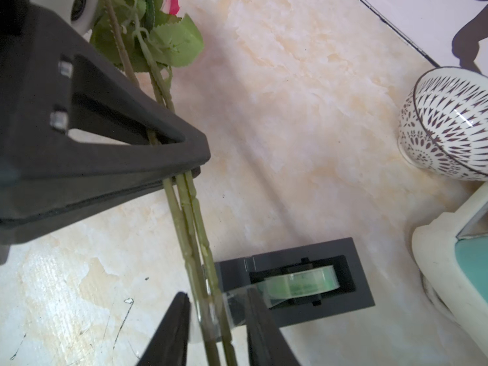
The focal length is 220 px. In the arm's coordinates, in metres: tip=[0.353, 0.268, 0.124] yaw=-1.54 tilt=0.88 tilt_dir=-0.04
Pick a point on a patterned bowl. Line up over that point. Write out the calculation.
Patterned bowl: pixel (467, 128)
Where the gripper would land: (217, 303)
Error right in the picture ≈ 0.284 m
Error up in the picture ≈ 0.154 m
Picture right, in the arm's axes = (cos(yaw), sin(yaw)) = (cos(-1.54), sin(-1.54)) = (0.031, -1.000)
Picture up, in the arm's axes = (-sin(yaw), cos(yaw)) = (1.000, 0.031)
Move = error right × picture right + error up × picture up = 0.284 × (0.031, -1.000) + 0.154 × (1.000, 0.031) = (0.163, -0.279) m
Goal = tip + move = (0.353, 0.268) + (0.163, -0.279) = (0.516, -0.011) m
Distance to move = √(0.163² + (-0.279)²) = 0.323 m
Lined up before moving (within 0.02 m)? 0.323 ≥ 0.02, so no
